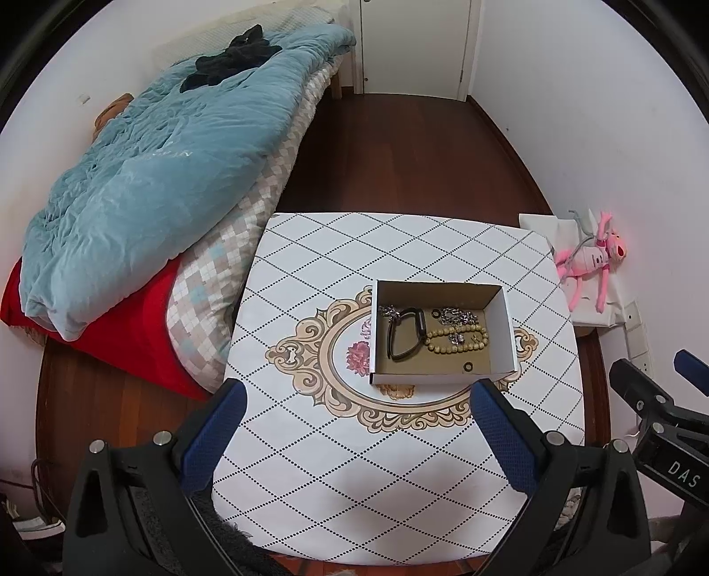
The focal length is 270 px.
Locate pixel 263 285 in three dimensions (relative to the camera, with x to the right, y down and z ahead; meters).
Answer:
(-0.146, -0.025, 0.413)

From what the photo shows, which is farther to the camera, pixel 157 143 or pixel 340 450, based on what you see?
pixel 157 143

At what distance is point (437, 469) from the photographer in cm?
28.5

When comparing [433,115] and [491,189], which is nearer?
[491,189]

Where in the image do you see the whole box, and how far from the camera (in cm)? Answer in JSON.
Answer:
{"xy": [443, 379], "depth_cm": 29.6}

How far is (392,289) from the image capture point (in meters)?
0.346

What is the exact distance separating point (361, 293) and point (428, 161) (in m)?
1.137

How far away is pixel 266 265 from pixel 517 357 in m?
0.421

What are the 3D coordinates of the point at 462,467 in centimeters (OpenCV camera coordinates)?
(13.7, 21.3, 28.4)

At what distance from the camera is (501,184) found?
1.154m

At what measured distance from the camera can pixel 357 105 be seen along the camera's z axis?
158.0 centimetres

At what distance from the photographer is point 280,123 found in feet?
1.687

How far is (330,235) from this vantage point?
1.486 ft

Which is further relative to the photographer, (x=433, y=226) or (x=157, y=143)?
(x=157, y=143)

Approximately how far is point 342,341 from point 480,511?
31.0cm

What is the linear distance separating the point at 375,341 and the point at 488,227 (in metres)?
0.332

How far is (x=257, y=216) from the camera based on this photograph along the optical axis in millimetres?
499

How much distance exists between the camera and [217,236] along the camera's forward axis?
17.11 inches
